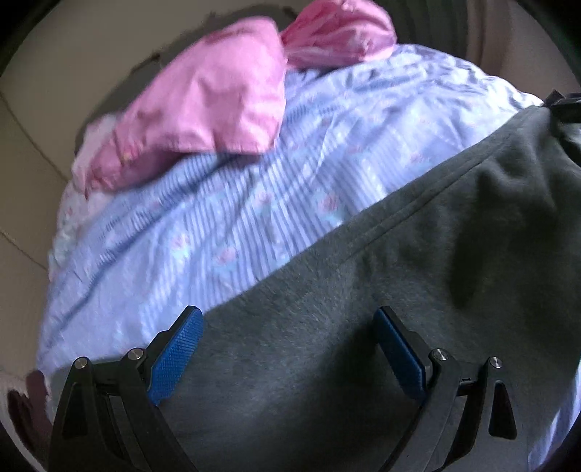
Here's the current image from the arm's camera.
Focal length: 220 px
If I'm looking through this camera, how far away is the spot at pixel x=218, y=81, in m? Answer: 0.238 m
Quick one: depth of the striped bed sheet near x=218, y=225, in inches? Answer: 8.5 in
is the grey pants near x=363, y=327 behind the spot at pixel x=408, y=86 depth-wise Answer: No
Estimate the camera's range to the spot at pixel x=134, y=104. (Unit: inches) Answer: 11.7 in
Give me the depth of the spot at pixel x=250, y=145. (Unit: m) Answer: 0.239 m
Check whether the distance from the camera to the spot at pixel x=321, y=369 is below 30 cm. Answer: Yes
